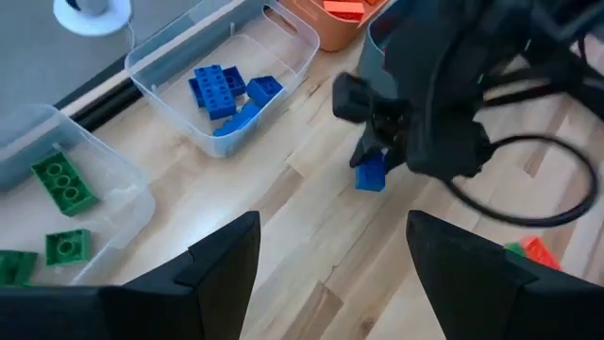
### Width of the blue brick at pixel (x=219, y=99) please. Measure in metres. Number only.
0.031

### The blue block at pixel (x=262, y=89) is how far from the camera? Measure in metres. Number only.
0.396

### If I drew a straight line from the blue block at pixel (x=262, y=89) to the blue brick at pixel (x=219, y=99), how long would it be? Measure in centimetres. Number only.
6.3

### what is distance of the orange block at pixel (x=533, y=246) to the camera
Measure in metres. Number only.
0.413

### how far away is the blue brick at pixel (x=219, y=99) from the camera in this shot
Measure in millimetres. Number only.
359

